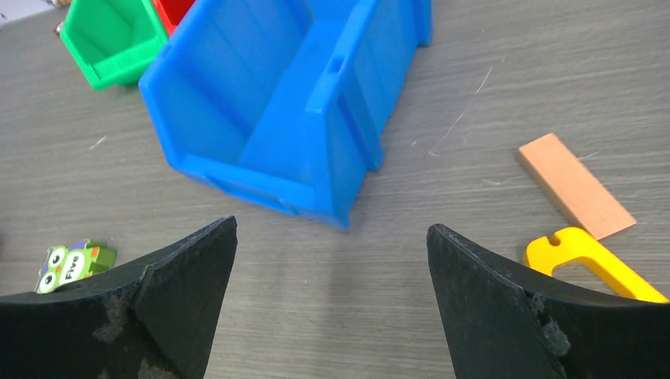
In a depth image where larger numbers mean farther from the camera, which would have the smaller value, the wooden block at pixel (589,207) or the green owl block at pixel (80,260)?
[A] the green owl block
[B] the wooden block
[B]
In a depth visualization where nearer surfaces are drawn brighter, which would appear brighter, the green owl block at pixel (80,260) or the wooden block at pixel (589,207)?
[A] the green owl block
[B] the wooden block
[B]
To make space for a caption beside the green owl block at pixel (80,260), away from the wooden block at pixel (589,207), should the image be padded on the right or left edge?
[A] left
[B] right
[A]
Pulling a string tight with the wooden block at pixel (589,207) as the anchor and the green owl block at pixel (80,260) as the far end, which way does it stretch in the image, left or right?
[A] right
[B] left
[B]
